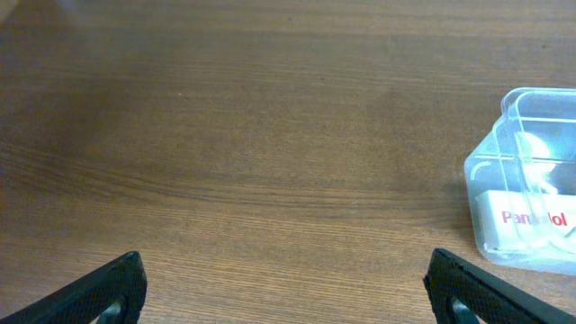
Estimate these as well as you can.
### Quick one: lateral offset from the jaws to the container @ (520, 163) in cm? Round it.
17 to the right

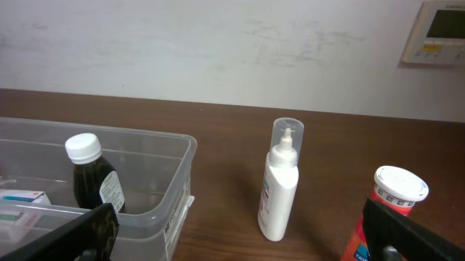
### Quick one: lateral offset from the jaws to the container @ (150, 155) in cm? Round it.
10 to the left

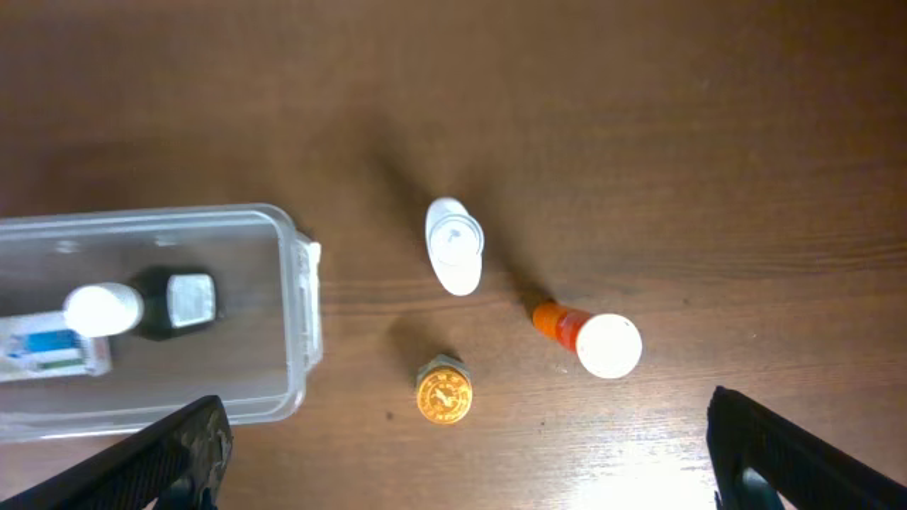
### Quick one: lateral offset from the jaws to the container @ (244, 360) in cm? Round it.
17 to the left

